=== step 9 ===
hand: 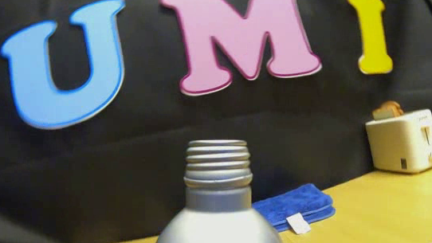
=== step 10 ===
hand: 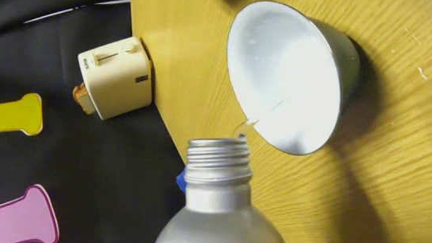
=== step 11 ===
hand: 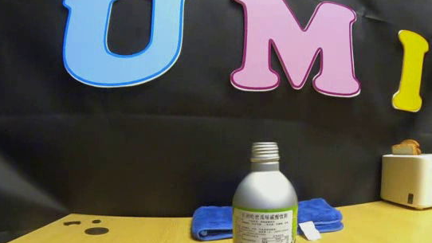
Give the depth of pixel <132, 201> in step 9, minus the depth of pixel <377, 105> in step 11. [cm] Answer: -10.3 cm
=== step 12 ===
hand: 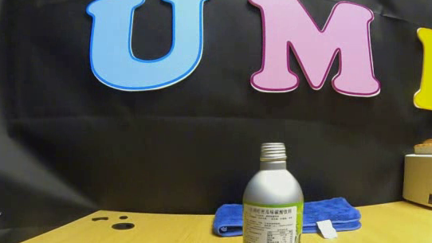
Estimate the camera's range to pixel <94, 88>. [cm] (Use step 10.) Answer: 51.7 cm
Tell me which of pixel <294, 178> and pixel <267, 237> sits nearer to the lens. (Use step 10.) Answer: pixel <267, 237>
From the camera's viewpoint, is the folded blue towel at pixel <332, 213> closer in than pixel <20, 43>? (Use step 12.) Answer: yes
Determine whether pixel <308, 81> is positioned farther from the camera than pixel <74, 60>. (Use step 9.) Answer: yes
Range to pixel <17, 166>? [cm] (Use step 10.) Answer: 43.1 cm
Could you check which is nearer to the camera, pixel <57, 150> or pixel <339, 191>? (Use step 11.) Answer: pixel <57, 150>
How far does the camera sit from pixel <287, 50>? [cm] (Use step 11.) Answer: 52.2 cm
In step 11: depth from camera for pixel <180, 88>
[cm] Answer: 50.2 cm
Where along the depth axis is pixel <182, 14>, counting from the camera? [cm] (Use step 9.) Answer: 49.9 cm
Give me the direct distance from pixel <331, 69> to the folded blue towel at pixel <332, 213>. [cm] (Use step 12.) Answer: 35.4 cm
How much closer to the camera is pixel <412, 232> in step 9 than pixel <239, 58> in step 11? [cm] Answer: 27.6 cm
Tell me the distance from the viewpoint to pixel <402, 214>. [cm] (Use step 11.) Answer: 45.6 cm
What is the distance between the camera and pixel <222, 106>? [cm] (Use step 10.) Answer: 30.9 cm
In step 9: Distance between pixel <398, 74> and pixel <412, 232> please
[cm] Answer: 55.5 cm
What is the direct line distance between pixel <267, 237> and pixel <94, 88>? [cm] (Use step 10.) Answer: 53.6 cm
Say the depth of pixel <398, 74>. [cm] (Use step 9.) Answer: 59.7 cm
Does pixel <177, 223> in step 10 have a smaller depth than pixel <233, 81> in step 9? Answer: yes
